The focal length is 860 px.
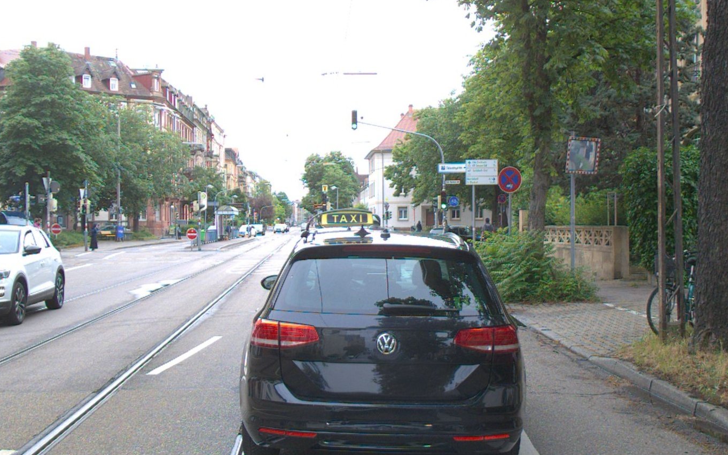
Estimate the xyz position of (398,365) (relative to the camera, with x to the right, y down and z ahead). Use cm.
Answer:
(18, 70, 458)

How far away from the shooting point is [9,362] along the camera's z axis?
9543 mm

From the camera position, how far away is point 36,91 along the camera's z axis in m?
58.6

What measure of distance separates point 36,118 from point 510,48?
46662 mm

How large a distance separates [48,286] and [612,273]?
1535cm

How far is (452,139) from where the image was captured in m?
56.6

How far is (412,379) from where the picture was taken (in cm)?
474

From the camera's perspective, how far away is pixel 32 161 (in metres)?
57.3

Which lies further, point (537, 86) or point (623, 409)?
point (537, 86)

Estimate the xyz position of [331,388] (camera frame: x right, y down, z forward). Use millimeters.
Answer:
(-172, 818, 4599)

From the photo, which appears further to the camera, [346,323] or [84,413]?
[84,413]

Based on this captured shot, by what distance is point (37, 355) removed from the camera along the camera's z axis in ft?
33.3

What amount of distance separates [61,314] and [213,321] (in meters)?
3.01

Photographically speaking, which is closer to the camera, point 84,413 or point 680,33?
point 84,413

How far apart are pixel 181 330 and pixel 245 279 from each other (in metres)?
11.8

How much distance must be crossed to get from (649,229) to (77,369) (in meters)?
15.1

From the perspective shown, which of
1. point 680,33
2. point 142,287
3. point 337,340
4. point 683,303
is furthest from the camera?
point 142,287

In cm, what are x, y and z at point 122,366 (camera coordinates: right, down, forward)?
(-260, 143, 927)

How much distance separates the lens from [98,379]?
8.42 m

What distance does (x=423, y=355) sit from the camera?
15.4 ft

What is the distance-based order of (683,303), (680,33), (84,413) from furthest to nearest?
(683,303) > (680,33) > (84,413)

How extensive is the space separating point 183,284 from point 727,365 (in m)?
15.8

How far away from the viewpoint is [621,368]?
961 centimetres
